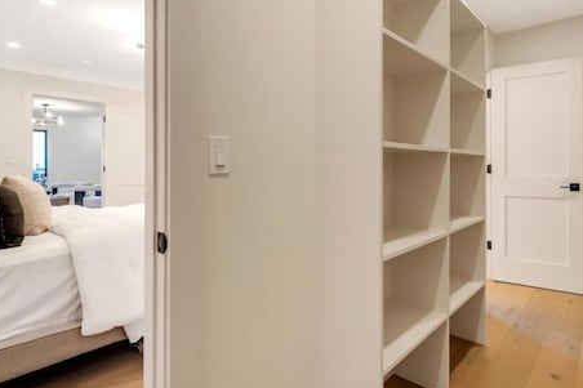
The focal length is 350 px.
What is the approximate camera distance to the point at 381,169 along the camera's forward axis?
1.20 m

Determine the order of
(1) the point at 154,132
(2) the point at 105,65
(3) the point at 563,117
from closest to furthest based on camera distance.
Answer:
(1) the point at 154,132
(3) the point at 563,117
(2) the point at 105,65

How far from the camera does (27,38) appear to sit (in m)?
3.98

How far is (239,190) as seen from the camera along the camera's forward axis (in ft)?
3.90

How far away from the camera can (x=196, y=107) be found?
1039 millimetres

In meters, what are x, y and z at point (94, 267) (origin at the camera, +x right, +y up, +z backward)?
(-1.03, -0.38, -2.03)

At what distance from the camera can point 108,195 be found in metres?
6.00

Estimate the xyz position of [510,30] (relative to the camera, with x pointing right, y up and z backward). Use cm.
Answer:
(214, 160, -317)

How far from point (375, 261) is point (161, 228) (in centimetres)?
70

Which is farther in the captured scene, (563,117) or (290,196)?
(563,117)

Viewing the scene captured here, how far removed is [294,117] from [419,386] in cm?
153

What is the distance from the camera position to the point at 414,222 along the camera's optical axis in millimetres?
1817

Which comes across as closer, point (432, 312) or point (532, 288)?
point (432, 312)

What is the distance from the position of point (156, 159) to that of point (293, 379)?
969mm

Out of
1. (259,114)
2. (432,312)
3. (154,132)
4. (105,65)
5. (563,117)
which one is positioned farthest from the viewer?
(105,65)

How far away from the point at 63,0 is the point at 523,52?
4.12m

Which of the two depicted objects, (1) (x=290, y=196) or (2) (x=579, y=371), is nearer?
(1) (x=290, y=196)

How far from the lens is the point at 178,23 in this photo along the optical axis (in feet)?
3.22

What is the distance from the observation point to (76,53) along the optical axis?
4484mm

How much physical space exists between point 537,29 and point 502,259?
222 cm

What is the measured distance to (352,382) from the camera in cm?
134

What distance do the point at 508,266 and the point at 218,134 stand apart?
3.26m

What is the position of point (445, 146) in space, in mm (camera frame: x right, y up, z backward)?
(750, 233, -1638)
